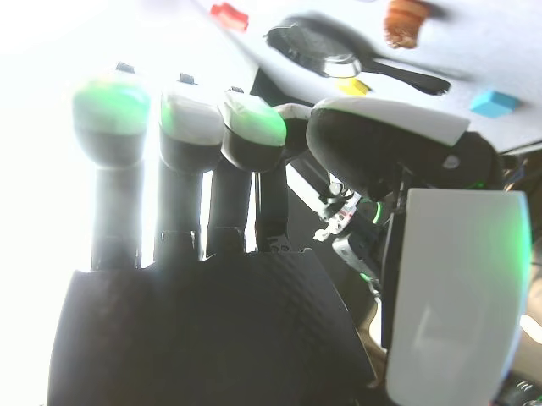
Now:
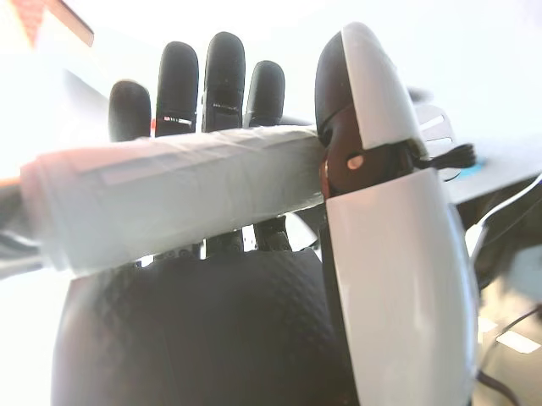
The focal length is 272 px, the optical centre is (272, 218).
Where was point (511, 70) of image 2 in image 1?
out of view
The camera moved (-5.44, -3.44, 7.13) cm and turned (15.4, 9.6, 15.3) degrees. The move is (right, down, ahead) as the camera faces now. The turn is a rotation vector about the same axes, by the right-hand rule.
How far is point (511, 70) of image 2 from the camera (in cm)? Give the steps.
Match in image 1: out of view, so can't triangulate
Depth by eye: about 20.0 cm
